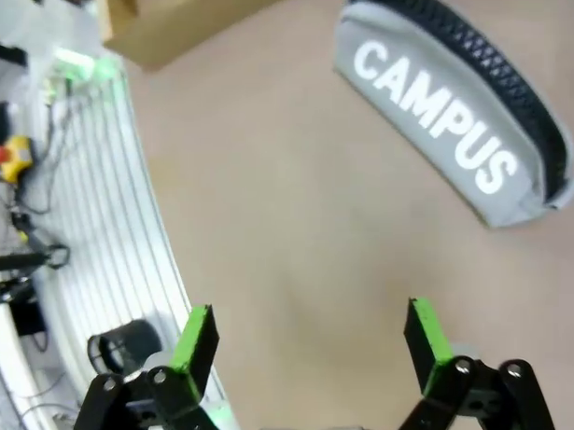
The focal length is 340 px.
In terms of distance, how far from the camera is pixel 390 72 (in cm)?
23.8

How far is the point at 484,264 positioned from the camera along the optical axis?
254mm

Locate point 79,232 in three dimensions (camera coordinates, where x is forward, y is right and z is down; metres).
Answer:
(0.558, -0.388, 0.031)

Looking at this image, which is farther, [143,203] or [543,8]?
[143,203]

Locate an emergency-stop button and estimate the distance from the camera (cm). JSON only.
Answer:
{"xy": [13, 154], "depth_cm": 55.4}

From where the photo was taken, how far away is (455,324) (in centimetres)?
25.9

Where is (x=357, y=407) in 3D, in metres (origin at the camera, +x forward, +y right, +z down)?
(0.280, 0.066, 0.180)

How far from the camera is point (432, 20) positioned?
18.0 centimetres

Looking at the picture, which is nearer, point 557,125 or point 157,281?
point 557,125

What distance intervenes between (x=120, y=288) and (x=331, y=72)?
476 mm

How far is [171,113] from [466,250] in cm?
31.8

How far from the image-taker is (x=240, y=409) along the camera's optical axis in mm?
313

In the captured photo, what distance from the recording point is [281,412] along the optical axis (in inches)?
11.84

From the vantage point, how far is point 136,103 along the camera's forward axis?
0.35m

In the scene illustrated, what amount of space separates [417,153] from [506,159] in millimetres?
82

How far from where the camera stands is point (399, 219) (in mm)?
275

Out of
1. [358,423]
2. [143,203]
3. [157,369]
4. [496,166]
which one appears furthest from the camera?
[143,203]

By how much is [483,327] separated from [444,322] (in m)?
0.04
